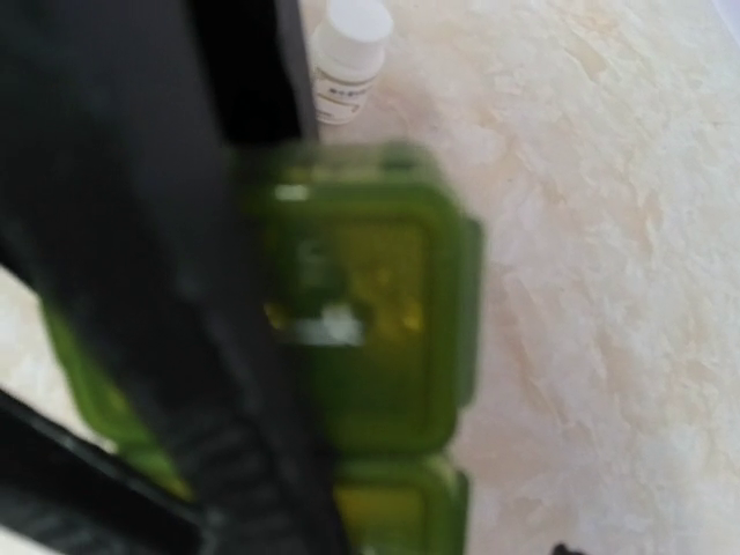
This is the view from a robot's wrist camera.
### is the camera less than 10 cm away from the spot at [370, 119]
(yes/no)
No.

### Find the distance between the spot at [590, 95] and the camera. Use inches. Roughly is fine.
14 in.

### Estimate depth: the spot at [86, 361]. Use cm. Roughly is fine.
6 cm.

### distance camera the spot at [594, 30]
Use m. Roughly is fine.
0.37 m.

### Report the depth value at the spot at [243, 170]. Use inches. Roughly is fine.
2 in.

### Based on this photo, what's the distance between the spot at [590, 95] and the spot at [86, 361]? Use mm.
359 mm.

